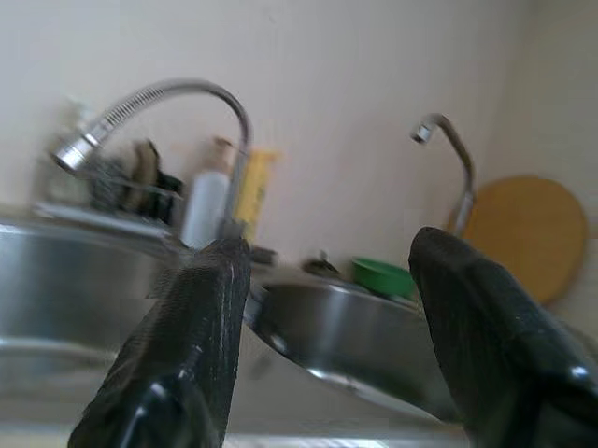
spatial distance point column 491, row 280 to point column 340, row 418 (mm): 220
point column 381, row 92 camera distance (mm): 798
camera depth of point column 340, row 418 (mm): 251
